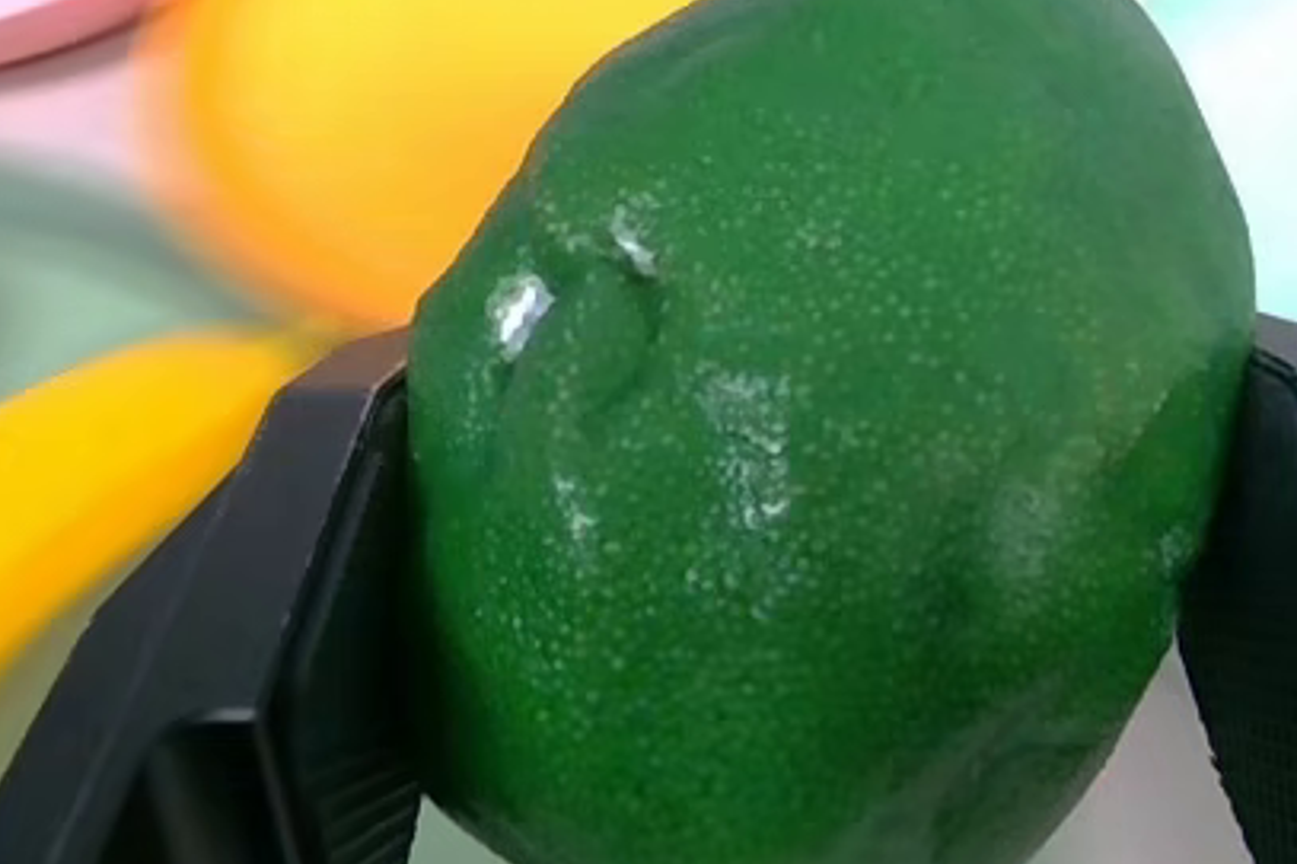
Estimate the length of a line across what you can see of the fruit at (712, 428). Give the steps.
True span ≈ 5.0 cm
Opposite edges: (413, 434), (1229, 420)
Span in the image = √((1229 − 413)² + (434 − 420)²) = 816 px
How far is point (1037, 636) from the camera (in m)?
0.069
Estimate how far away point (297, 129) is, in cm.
25.4
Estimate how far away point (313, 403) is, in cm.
7.8
